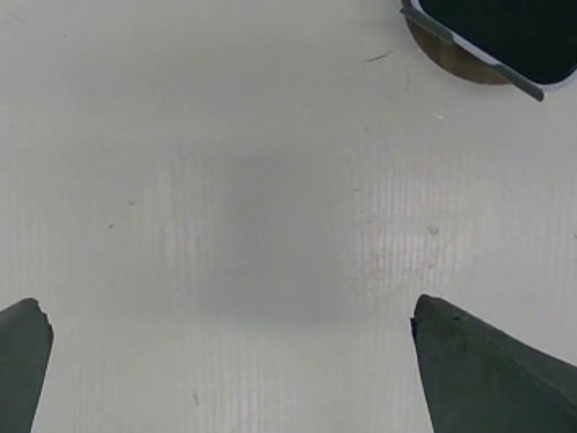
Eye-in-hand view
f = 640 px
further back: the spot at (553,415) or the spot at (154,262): spot at (154,262)
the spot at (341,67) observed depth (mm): 325
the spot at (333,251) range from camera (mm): 331
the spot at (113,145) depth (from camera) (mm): 328
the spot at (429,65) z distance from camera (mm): 325
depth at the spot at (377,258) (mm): 331
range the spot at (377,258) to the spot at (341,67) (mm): 98
